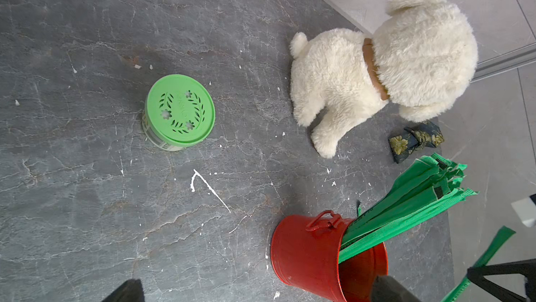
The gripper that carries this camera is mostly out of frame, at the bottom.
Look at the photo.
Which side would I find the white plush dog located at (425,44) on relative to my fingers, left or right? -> right
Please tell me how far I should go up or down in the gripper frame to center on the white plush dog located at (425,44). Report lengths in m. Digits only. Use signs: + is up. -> 0.073
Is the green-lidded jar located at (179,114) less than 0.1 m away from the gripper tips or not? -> No
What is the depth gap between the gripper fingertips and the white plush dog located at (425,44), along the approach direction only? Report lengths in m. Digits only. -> 0.233
